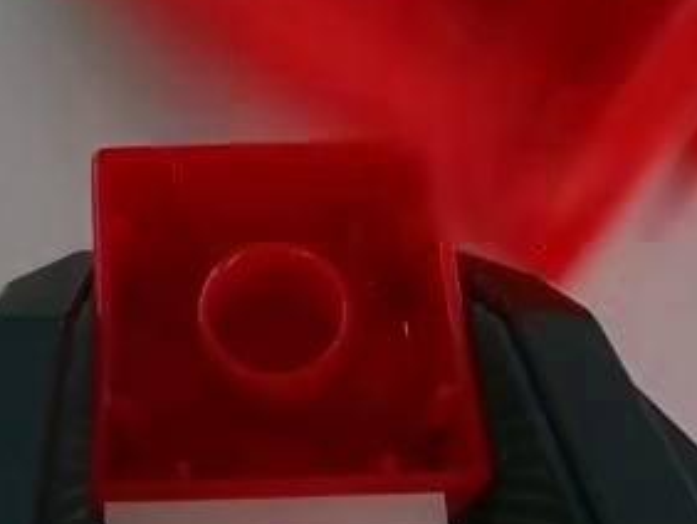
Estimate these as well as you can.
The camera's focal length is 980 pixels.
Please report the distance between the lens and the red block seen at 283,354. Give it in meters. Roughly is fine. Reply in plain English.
Approximately 0.08 m.
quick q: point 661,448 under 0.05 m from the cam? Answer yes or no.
no
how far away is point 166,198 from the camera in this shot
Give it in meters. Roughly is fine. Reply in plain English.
I'd say 0.09 m.
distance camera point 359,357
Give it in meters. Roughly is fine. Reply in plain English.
I'd say 0.08 m.
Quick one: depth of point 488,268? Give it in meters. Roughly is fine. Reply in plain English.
About 0.09 m from the camera.
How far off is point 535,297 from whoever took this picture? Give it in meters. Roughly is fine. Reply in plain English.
About 0.08 m.
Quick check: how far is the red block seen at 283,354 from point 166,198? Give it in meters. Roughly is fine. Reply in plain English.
Around 0.02 m.
